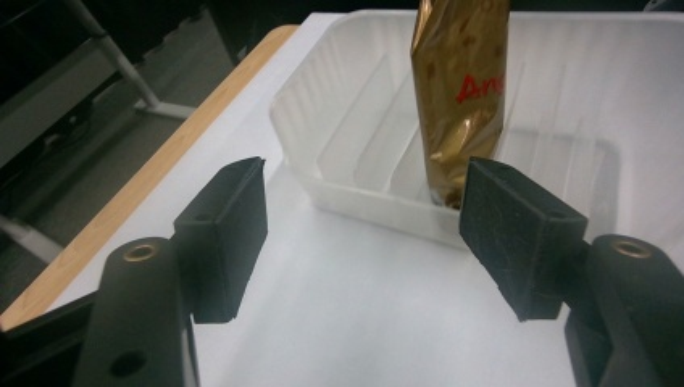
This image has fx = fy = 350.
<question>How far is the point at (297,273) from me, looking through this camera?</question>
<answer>About 256 millimetres.</answer>
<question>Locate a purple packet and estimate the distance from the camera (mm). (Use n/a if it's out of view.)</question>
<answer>n/a</answer>
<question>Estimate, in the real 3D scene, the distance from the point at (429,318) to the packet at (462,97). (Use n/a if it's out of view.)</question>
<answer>About 133 millimetres.</answer>
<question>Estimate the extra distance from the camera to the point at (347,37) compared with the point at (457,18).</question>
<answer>About 137 millimetres.</answer>
